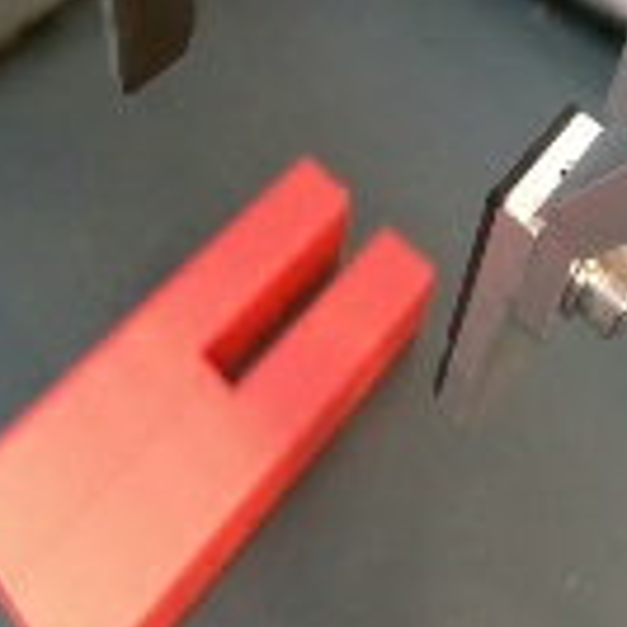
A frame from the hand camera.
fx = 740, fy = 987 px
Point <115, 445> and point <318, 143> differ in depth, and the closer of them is point <115, 445>.
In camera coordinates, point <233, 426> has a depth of 143 mm.
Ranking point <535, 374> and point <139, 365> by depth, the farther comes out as point <535, 374>.
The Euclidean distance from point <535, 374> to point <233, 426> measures 76 mm.
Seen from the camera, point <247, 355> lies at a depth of 170 mm.
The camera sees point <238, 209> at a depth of 193 mm.
